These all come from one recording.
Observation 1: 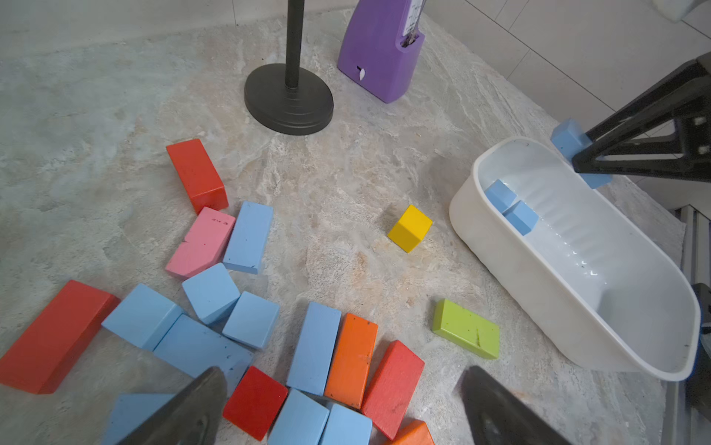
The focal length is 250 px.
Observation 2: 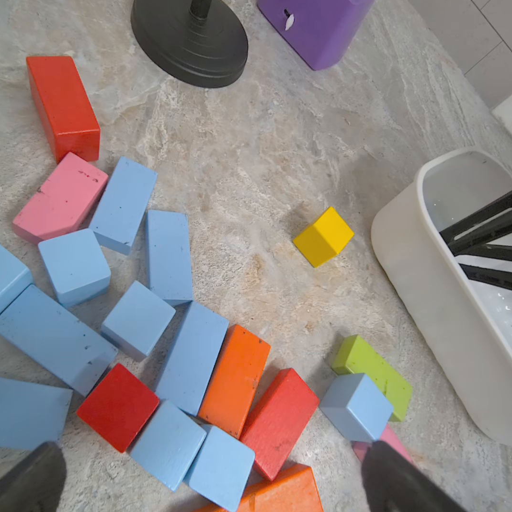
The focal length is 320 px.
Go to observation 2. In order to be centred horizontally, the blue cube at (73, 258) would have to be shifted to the right.
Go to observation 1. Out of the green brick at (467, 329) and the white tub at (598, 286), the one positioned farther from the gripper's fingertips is the white tub.
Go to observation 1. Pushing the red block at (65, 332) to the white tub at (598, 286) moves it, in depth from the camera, farther
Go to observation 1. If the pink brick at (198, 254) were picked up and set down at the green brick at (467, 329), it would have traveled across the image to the right.
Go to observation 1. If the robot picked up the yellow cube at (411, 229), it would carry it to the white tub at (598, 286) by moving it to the right in the frame.
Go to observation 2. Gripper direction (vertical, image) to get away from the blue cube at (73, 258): down.
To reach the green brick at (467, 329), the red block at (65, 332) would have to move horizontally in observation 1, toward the right.
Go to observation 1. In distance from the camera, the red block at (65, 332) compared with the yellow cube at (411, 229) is closer.
